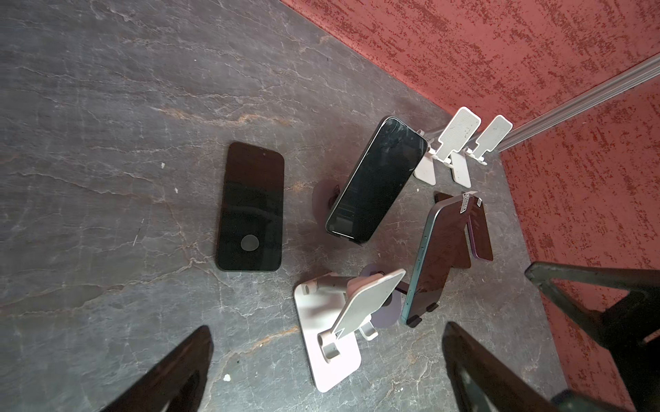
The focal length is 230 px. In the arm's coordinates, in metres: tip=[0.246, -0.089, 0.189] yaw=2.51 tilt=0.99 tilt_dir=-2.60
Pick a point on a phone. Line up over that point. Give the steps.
Phone: pixel (395, 150)
Spot straight below the gripper: (234, 324)
Gap right in the image ≈ 0.127 m
Gap up in the image ≈ 0.167 m
Image right, in the arm's axes = (cos(yaw), sin(yaw)) = (cos(2.51), sin(2.51)) = (-0.807, 0.590)
Image up, in the arm's axes = (-sin(yaw), cos(yaw)) = (-0.590, -0.807)
Move = gap right × image right + gap up × image up = 0.127 × (-0.807, 0.590) + 0.167 × (-0.590, -0.807) = (-0.201, -0.060) m
New position = tip + move = (0.246, -0.089) + (-0.201, -0.060) = (0.045, -0.149) m
Distance to move = √((-0.201)² + (-0.060)²) = 0.210 m
Lined up before moving (within 0.02 m)? 0.210 ≥ 0.02, so no
